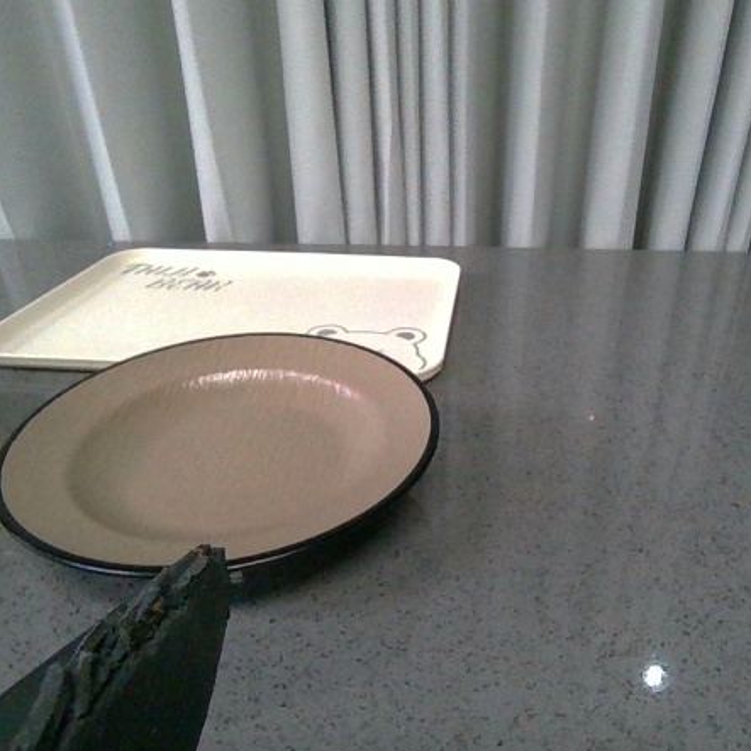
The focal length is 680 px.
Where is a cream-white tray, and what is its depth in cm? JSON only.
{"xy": [139, 300], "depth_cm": 63.2}
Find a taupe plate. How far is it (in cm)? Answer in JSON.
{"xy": [250, 445], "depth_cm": 39.0}
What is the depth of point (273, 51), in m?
0.708
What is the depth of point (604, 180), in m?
0.762
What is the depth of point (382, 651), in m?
0.286
